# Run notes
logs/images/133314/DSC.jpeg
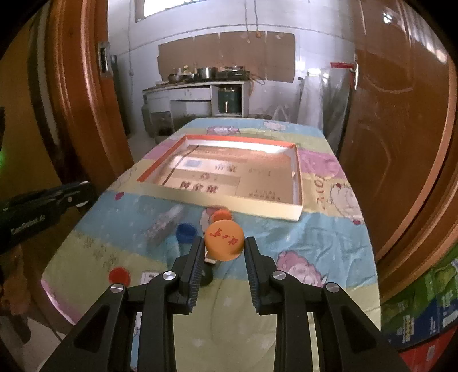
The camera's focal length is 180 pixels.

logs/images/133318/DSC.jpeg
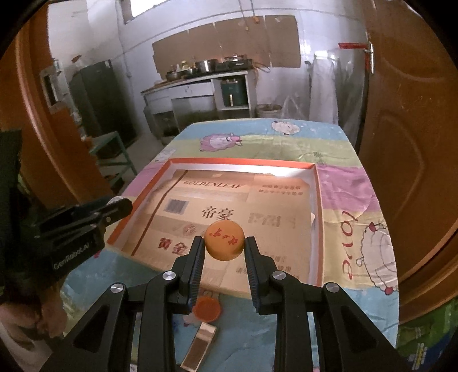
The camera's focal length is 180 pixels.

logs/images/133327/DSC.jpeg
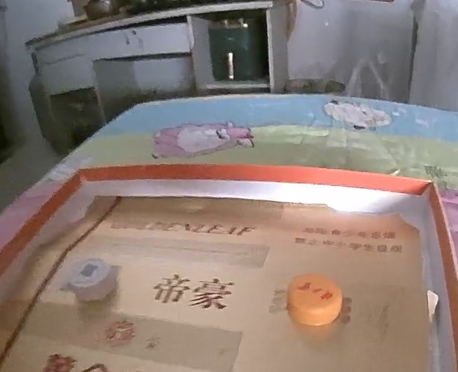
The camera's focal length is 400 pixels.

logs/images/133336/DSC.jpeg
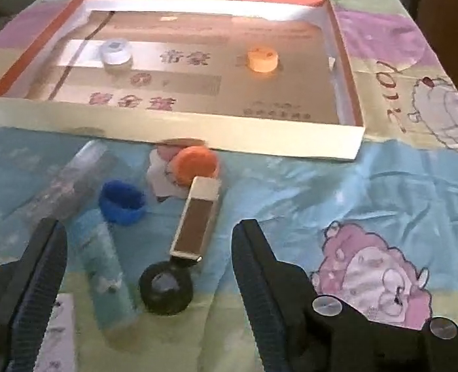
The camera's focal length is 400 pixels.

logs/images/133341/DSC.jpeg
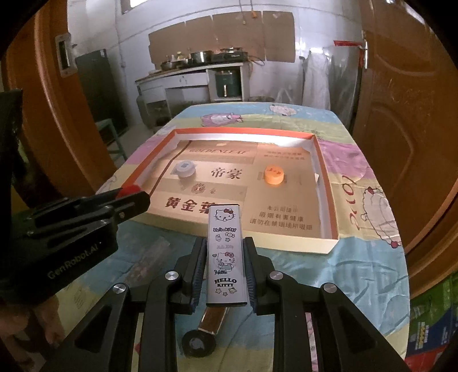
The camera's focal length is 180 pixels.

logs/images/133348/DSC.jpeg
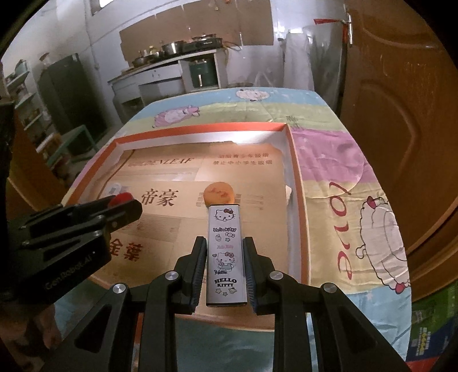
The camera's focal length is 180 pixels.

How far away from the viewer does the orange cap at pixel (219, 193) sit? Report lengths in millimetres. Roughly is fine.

169 millimeters

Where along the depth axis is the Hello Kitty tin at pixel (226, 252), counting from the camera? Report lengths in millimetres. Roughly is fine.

112 millimeters

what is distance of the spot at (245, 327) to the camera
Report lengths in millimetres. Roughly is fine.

101 millimeters

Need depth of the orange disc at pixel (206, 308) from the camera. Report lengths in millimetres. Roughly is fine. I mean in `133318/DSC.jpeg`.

166 millimeters

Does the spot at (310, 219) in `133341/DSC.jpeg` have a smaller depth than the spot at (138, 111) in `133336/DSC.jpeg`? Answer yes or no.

yes

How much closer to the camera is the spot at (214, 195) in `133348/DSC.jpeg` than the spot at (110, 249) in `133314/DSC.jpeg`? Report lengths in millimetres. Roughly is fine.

58 millimeters

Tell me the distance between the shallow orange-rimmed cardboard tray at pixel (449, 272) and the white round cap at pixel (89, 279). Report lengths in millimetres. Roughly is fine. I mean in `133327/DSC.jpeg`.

215 millimeters

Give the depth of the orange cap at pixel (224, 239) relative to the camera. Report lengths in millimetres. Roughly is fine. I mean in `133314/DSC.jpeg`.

121 millimeters

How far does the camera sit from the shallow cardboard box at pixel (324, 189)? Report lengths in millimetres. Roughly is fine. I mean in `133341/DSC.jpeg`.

214 millimeters

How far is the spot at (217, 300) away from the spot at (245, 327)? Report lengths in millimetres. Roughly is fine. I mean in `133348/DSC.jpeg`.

41 millimeters

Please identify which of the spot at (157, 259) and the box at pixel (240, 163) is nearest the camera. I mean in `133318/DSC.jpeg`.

the spot at (157, 259)

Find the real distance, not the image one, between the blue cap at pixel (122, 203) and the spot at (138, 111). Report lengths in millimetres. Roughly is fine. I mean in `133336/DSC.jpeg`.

68 millimeters

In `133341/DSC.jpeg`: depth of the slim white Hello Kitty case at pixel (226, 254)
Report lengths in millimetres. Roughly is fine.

110 millimeters

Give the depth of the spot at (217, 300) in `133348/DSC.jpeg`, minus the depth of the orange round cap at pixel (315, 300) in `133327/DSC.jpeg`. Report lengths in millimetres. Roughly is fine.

-110 millimeters

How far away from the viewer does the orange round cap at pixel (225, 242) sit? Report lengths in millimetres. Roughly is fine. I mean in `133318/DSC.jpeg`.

119 millimeters

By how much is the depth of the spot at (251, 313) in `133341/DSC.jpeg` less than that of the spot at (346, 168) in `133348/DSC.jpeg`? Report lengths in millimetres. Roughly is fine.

55 millimeters

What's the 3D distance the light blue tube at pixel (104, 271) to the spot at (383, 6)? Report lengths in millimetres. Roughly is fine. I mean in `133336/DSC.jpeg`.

496 millimeters

